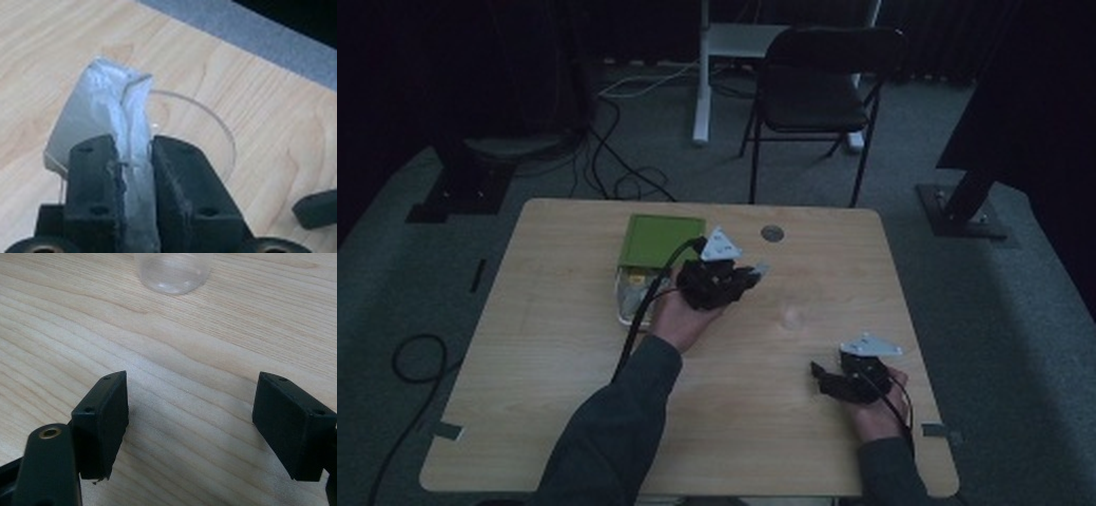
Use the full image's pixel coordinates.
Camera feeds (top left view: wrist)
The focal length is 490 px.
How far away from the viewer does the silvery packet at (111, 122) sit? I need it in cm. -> 11.9 centimeters
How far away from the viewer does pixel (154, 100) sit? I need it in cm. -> 39.3 centimeters
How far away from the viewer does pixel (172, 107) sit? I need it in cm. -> 39.1 centimeters
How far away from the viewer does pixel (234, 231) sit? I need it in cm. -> 8.1 centimeters
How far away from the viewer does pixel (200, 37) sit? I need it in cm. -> 46.3 centimeters
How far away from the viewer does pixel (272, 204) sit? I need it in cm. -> 33.9 centimeters
